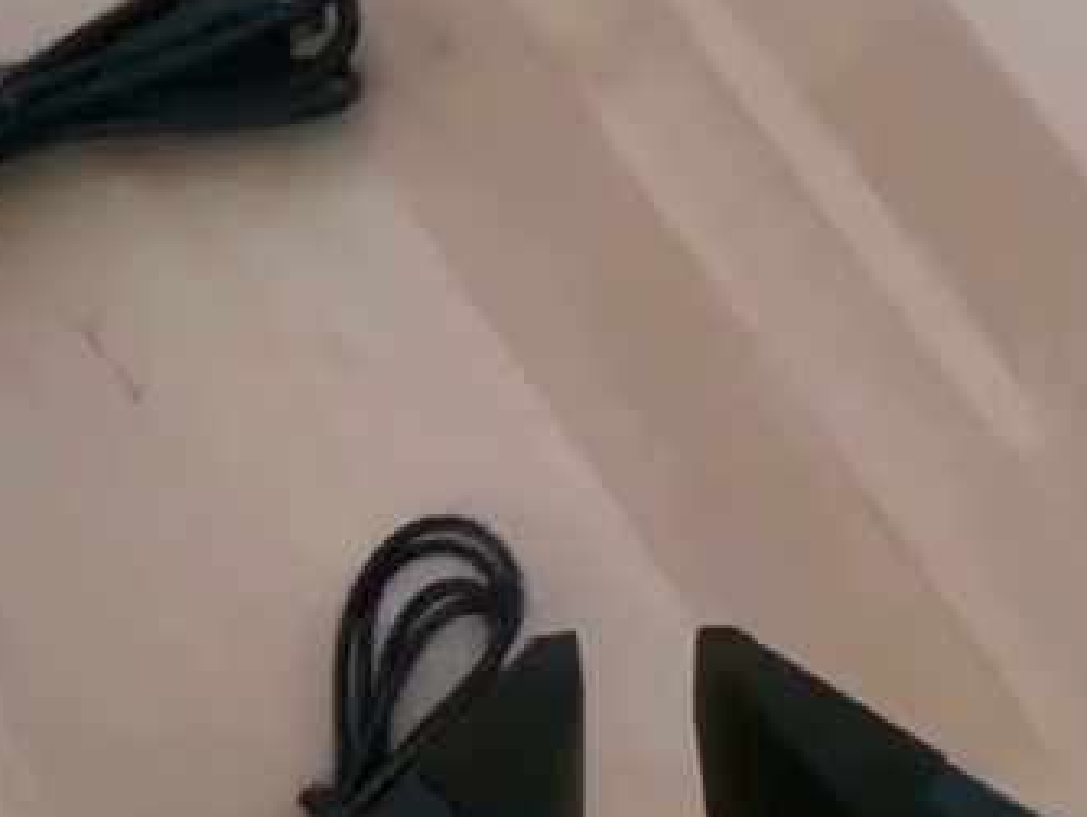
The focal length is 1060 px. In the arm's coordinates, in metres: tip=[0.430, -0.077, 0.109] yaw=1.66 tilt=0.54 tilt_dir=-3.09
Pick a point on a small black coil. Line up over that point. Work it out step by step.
Small black coil: pixel (421, 649)
Going straight down, the gripper lands at: (582, 693)
Gap right in the image ≈ -0.033 m
Gap up in the image ≈ 0.009 m
Image right, in the arm's axes = (cos(yaw), sin(yaw)) = (cos(1.66), sin(1.66)) = (-0.089, 0.996)
Image up, in the arm's axes = (-sin(yaw), cos(yaw)) = (-0.996, -0.089)
Move = gap right × image right + gap up × image up = -0.033 × (-0.089, 0.996) + 0.009 × (-0.996, -0.089) = (-0.006, -0.034) m
Goal = tip + move = (0.430, -0.077) + (-0.006, -0.034) = (0.424, -0.111) m
Length of the move = √((-0.006)² + (-0.034)²) = 0.035 m
Lined up before moving (within 0.02 m)? 0.035 ≥ 0.02, so no
